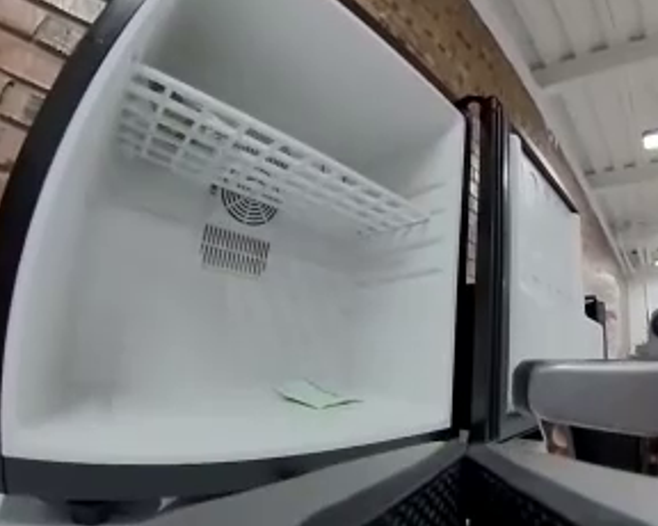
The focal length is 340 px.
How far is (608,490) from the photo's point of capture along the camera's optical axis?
51 mm

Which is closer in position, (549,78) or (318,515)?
(318,515)

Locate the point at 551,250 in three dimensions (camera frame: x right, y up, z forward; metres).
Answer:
(0.372, 0.024, 0.499)

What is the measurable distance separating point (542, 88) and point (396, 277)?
2325mm

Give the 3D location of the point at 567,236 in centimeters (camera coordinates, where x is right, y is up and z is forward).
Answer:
(46.8, 5.8, 57.3)

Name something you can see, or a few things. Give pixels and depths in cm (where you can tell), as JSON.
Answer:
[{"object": "mini fridge", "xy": [364, 298], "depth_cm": 49.3}, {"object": "paper slip", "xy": [309, 396]}]

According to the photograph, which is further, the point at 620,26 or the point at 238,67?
the point at 620,26

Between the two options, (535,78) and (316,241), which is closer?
(316,241)

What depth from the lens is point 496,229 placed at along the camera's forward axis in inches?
14.65

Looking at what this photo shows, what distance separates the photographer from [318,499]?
0.072 meters

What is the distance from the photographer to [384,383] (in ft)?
1.397

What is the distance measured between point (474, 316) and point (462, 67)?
4.034ft

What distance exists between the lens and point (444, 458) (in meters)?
0.085

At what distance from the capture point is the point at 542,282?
45.7cm

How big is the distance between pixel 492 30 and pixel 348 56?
1.631 m

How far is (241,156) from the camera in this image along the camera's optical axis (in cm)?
35.8

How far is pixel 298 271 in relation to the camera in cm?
49.8

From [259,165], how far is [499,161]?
288 millimetres
